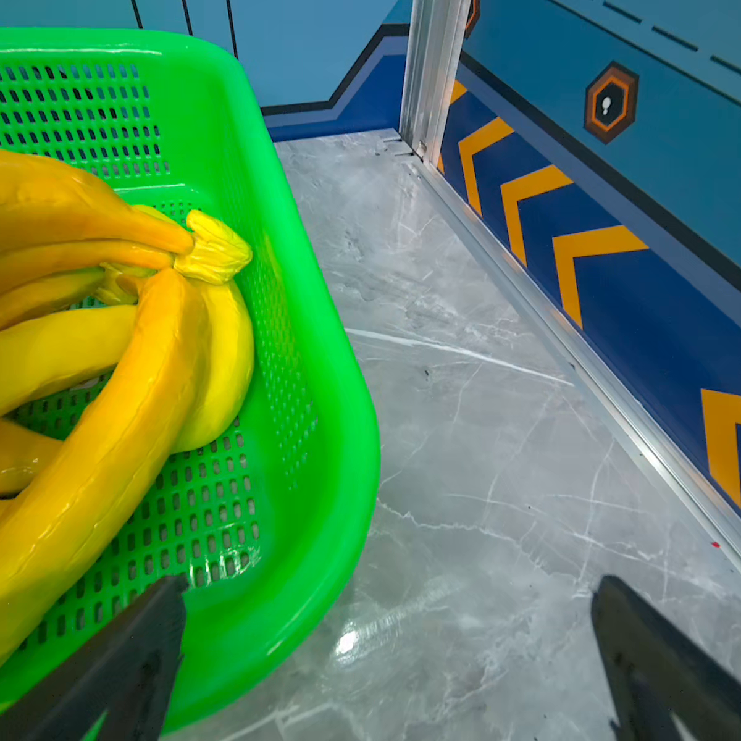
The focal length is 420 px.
Q: Need the left-right offset of the green basket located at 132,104 wrt the fingertips. No need to be exact.
A: left by 0.19 m
Q: Along the gripper's forward direction, how far do the fingertips have left to the banana located at 58,526? No need to be exact.
A: 0.05 m
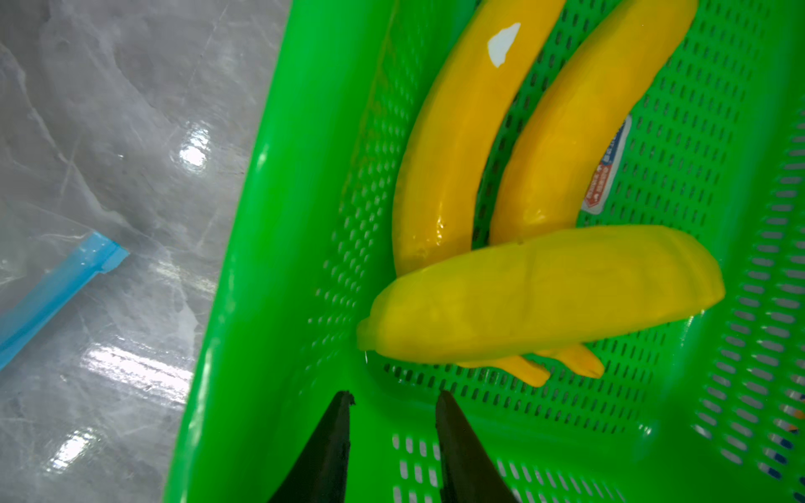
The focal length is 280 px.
Q: Need the left-right offset of the blue zip lip wrt the fingertips. No need to be exact.
A: left by 0.15 m
Q: Along the gripper's forward direction, how far do the fingertips have left to the blue zip lip? No need to be exact.
A: 0.06 m
